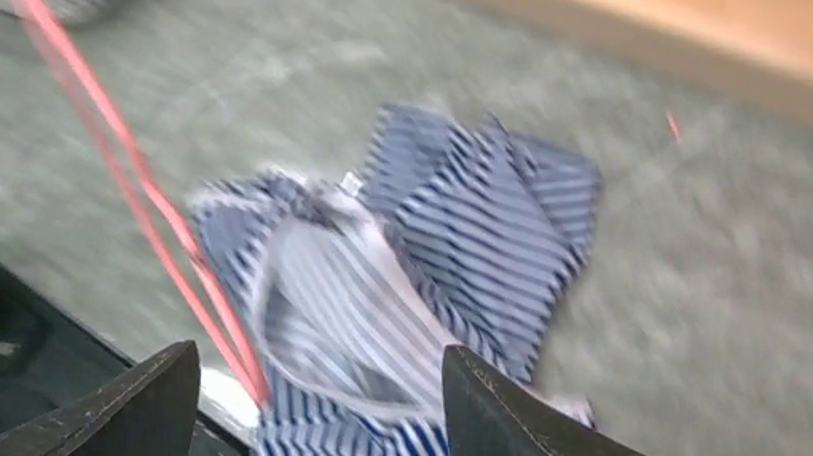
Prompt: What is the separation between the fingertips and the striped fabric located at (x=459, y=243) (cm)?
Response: 27.3 centimeters.

